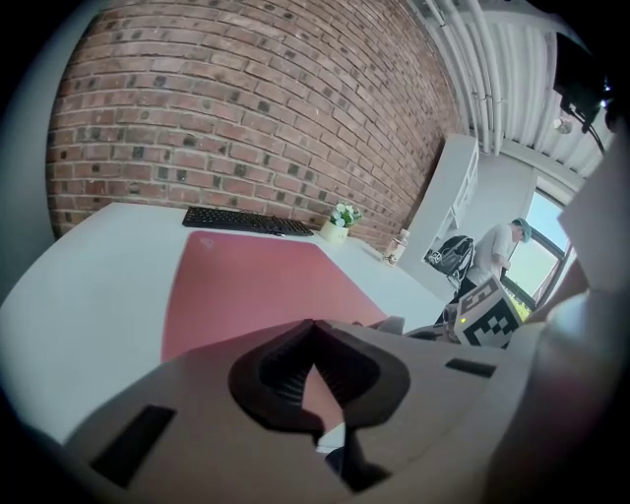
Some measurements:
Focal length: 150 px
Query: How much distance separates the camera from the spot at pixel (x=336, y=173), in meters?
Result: 0.649
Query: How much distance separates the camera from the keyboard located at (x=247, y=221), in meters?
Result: 0.451
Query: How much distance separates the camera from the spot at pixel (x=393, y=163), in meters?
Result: 0.791
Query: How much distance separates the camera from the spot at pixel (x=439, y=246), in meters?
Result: 1.133
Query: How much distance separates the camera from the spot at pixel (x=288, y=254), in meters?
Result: 0.407
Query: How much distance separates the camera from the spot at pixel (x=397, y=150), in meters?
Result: 0.743
